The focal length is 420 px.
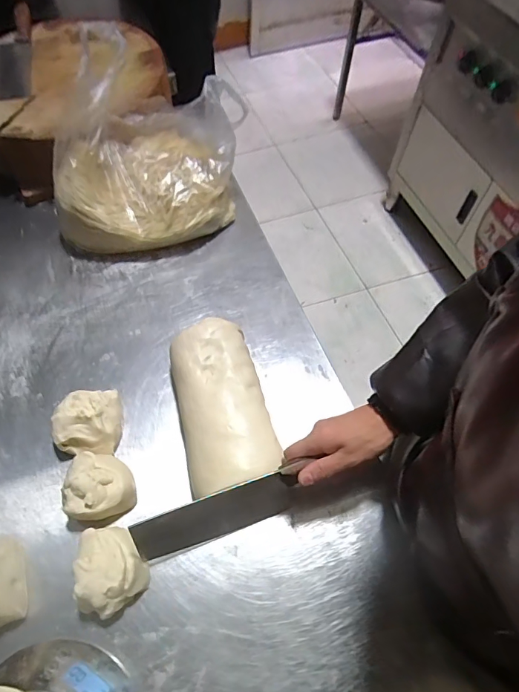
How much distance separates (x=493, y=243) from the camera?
1473 mm

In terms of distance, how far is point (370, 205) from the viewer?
1.990m

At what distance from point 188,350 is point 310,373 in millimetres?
203

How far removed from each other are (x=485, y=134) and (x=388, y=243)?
496 mm

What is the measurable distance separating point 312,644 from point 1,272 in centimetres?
72.9

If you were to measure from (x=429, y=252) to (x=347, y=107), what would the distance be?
3.224 ft

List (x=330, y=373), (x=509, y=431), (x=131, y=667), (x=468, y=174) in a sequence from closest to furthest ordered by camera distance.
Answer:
(x=509, y=431)
(x=131, y=667)
(x=330, y=373)
(x=468, y=174)

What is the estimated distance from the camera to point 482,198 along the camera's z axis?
149.0cm

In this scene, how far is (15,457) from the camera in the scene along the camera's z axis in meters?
0.518

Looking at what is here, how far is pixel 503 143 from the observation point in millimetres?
1402

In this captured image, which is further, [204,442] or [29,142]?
[29,142]

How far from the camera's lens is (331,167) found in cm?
215.8

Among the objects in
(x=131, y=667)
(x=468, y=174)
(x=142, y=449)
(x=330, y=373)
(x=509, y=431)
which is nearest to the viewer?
(x=509, y=431)

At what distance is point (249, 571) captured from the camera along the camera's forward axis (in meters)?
0.468

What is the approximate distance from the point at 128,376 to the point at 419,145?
1526 mm

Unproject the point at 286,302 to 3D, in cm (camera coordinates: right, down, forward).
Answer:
(3.9, -6.3, 70.2)

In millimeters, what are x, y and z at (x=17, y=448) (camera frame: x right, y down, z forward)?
(-333, 141, 525)

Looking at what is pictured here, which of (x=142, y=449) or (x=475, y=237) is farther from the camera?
(x=475, y=237)

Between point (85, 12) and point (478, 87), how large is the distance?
1245 millimetres

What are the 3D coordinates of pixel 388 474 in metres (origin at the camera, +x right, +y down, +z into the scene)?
(0.157, 0.163, 0.528)

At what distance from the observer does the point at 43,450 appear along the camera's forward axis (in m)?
0.526

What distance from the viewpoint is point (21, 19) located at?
0.868 metres

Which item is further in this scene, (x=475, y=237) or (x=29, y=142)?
(x=475, y=237)
